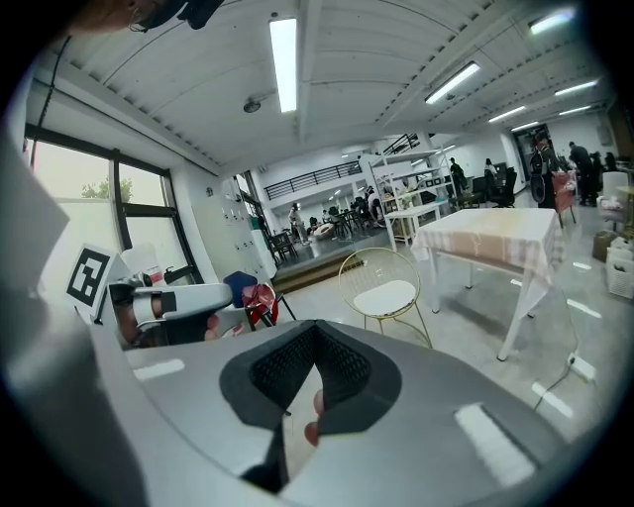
(1) Find the distance between point (197, 184) and the camera. Report lengths in feet.
Solution: 6.3 ft
(2) Depth reading at the cushion @ (386, 294)? Report lengths in feet.
Solution: 3.0 ft
(3) quick q: point (260, 259) farther from cam than point (221, 287)? Return a boolean.
Solution: true
(4) what is distance between point (319, 138) and the cushion @ (386, 294)
Report lengths in feet.
Solution: 10.8 ft
(5) I want to know how far point (260, 259) is from point (405, 128). Report lengths in feet.
Solution: 15.4 ft
